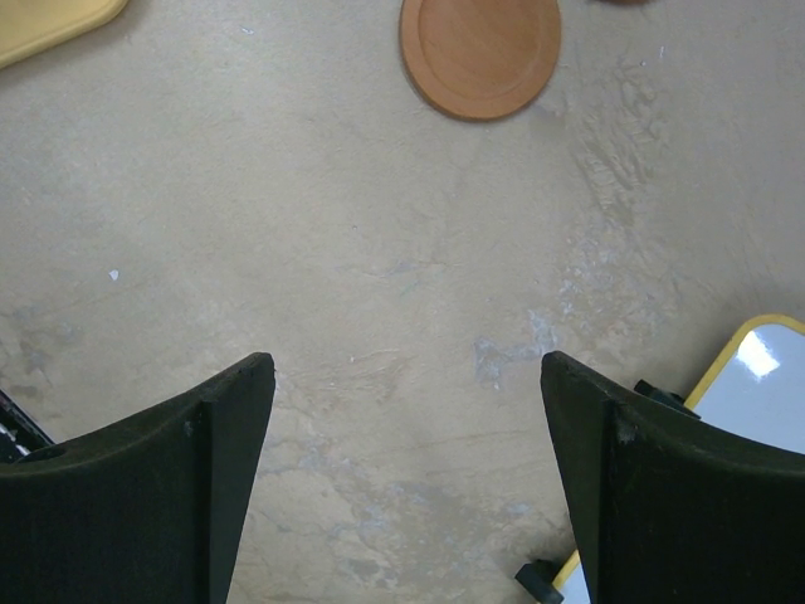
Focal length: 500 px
How far left or right should I steer the arm to line up with the yellow tray at (34, 25)? (in centimetres) No need to be exact.
=> left: 19 cm
i need the depth for the yellow tray at (34, 25)
(in centimetres) No need to be exact.
=> 25 cm
